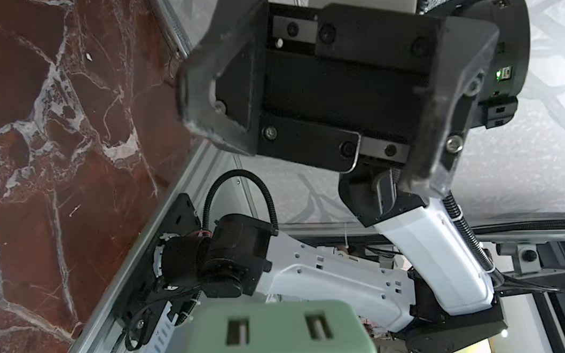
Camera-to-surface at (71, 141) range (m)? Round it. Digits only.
0.36
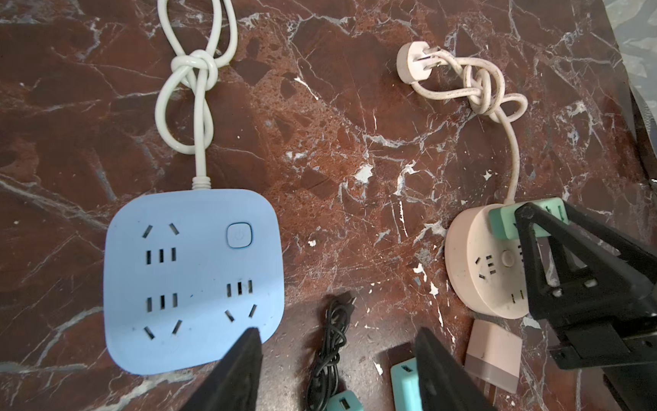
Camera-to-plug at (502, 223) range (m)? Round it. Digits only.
0.22
